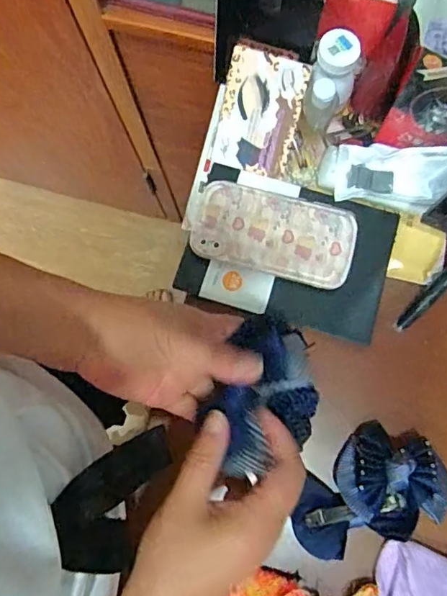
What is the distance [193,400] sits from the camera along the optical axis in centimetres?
41.0

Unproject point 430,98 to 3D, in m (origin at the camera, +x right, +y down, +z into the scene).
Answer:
(0.183, -0.176, 0.439)

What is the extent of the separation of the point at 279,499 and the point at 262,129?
0.36 meters

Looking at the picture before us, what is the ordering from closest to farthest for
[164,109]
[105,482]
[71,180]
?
[105,482] < [164,109] < [71,180]

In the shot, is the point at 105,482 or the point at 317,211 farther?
the point at 317,211

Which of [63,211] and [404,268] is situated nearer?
[404,268]

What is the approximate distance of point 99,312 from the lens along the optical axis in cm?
34.9

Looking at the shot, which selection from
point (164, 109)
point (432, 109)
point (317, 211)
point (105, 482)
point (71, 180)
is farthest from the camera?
point (71, 180)

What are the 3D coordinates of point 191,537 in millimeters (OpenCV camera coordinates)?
(-18, 143, 325)

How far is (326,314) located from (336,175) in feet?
0.49

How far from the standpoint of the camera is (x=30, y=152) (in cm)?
122.4

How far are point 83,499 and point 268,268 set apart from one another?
27.7 centimetres

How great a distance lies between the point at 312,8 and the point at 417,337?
34.3 cm

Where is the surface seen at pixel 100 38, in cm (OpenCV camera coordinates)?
(-15.1, -32.1, 62.9)

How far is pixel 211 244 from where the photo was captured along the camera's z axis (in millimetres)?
524

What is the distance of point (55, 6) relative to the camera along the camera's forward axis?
59.5 centimetres

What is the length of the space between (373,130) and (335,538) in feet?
1.37

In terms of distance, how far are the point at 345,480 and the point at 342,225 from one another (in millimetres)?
247

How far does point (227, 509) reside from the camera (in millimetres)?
331

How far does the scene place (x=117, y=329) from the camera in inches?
13.70

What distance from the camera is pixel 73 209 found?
54.73 inches

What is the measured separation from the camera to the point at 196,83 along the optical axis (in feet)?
2.24
